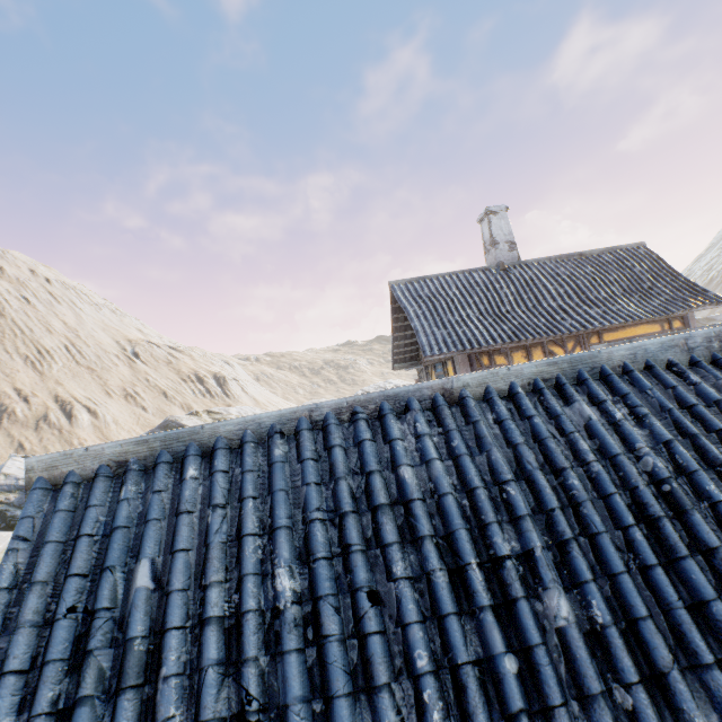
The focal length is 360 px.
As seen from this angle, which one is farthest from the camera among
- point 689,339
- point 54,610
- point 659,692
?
point 689,339

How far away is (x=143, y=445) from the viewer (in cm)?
238

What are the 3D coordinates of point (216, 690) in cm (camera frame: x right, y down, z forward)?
(-62, 142, 155)

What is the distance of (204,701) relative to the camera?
152 centimetres

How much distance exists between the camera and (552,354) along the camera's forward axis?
441 inches

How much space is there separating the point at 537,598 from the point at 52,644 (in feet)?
7.68

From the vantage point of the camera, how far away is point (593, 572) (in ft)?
6.16

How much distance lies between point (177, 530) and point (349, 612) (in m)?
1.04

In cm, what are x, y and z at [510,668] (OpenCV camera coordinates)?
(67, 138, 162)

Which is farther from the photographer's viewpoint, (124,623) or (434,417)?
(434,417)

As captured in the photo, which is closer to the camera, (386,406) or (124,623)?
(124,623)

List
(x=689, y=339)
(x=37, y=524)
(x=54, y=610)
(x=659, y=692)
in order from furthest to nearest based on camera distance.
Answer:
(x=689, y=339)
(x=37, y=524)
(x=54, y=610)
(x=659, y=692)

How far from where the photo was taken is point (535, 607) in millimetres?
1792

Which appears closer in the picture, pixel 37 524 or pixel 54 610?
pixel 54 610

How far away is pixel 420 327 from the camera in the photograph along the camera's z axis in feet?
37.2

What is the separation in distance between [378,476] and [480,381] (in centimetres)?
103

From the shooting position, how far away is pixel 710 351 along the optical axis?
2795 millimetres

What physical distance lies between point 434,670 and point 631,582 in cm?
108

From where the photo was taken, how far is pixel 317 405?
2.51 m

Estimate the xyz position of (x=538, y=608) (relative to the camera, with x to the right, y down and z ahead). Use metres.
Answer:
(0.88, 1.23, 1.79)

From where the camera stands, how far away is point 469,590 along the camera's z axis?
5.96 feet

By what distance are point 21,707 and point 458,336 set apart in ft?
34.5

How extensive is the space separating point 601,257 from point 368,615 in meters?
15.8
